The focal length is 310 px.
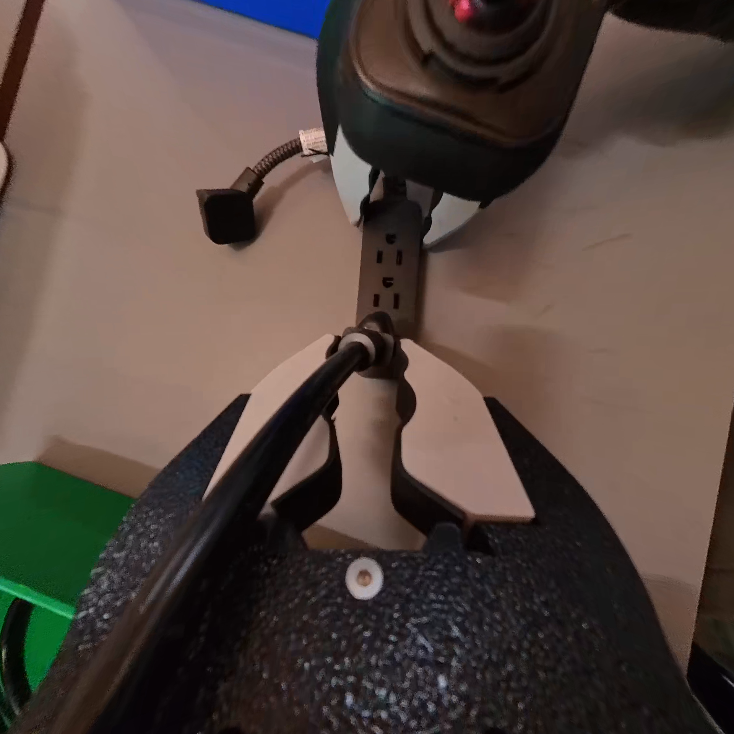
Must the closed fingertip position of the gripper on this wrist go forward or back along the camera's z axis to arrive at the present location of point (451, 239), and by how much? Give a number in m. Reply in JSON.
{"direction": "forward", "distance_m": 0.078}

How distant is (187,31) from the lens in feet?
0.83

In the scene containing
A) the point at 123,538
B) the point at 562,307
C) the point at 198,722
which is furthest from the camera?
the point at 562,307

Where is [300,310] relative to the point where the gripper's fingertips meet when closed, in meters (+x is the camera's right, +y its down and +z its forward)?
(-0.049, -0.031, 0.085)

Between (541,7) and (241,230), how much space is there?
8.55 inches

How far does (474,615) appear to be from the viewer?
0.04m

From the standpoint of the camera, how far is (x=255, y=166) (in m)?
0.21

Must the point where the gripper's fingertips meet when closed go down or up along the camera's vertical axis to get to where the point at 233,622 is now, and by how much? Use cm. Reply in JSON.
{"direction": "down", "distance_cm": 4.7}

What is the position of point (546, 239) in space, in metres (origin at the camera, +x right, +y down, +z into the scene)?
(0.125, -0.089, 0.215)

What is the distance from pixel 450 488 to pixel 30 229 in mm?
377

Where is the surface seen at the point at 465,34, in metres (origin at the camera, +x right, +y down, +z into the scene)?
(0.014, -0.049, 0.045)

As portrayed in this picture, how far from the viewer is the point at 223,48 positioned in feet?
0.81

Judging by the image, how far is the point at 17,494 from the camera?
0.19 m

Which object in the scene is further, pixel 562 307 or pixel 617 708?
pixel 562 307

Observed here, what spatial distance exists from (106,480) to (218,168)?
255mm

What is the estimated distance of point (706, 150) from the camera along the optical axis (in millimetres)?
208

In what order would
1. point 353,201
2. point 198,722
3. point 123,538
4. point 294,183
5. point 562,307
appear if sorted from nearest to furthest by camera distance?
point 198,722 < point 123,538 < point 353,201 < point 562,307 < point 294,183

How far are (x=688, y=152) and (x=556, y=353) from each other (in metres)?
0.16

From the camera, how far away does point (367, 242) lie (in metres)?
0.20

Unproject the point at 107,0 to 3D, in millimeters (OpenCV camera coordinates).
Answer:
(-220, -311, 261)

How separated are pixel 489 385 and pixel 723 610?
0.19 metres

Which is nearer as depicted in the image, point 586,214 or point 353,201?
point 353,201

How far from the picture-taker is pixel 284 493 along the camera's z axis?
0.07 meters

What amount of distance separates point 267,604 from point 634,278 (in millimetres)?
270

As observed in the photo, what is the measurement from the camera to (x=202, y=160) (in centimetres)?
24.4

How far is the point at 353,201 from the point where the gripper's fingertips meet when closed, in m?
0.10

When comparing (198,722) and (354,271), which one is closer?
(198,722)
